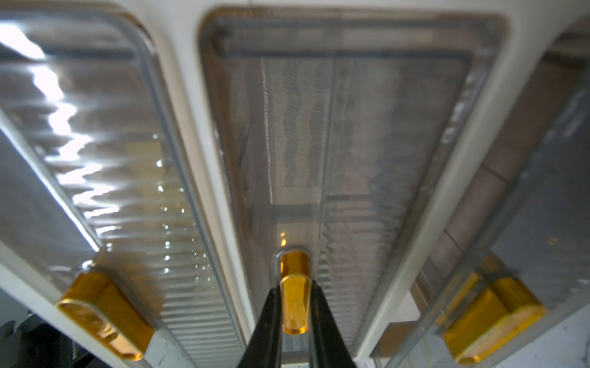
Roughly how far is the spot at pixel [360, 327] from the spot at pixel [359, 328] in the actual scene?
0.002 metres
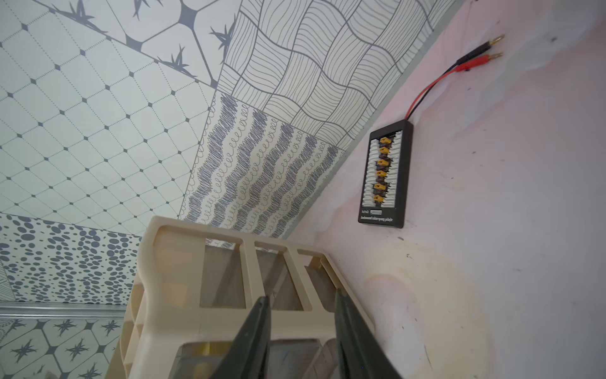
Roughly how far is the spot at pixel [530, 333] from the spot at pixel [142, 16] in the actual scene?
0.506 metres
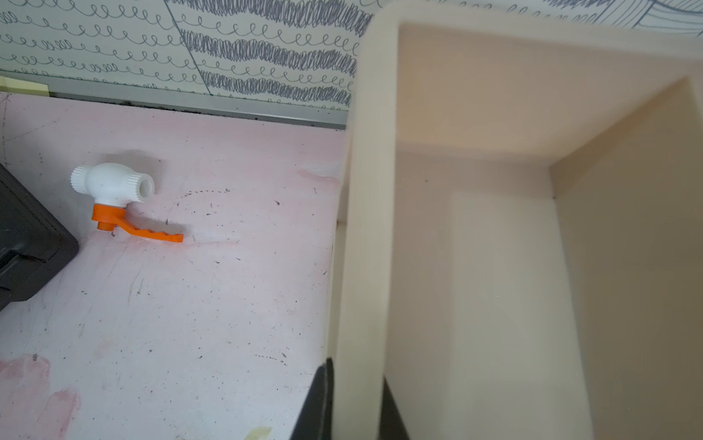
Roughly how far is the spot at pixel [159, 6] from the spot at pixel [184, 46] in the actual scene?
0.045 metres
